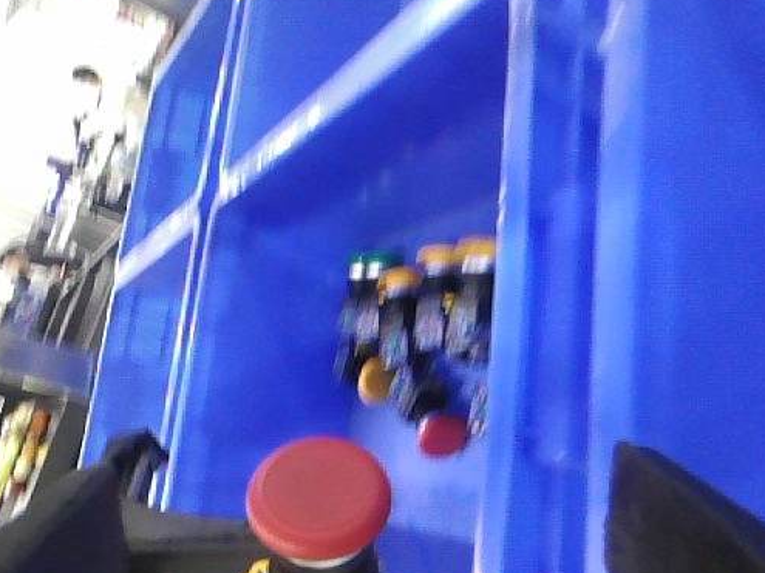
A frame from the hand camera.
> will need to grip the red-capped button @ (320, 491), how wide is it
37 millimeters
